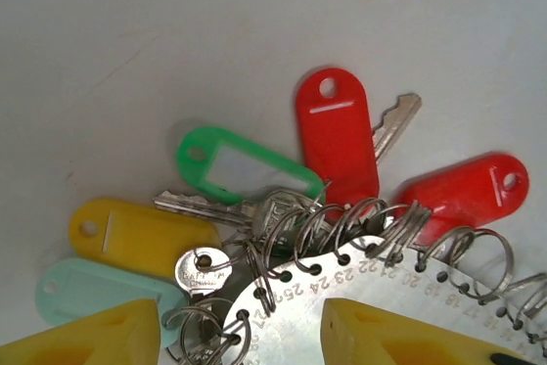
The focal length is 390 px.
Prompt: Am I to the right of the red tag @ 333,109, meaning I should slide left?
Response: no

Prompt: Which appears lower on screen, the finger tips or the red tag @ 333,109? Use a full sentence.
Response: The finger tips are lower in the image.

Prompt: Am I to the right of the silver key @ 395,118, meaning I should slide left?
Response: no

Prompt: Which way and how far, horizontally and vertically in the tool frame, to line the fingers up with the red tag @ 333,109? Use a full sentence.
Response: Aligning the claw with the red tag @ 333,109 in the gripper frame takes 0.029 meters right and 0.039 meters up.

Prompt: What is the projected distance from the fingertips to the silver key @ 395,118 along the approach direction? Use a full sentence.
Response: Projected onto the approach axis, the distance from the fingertips to the silver key @ 395,118 comes to 0.051 meters.

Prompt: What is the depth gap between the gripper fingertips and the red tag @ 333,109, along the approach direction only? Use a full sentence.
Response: Measured along the approach axis, the fingertips are short of the red tag @ 333,109 by 0.047 meters.

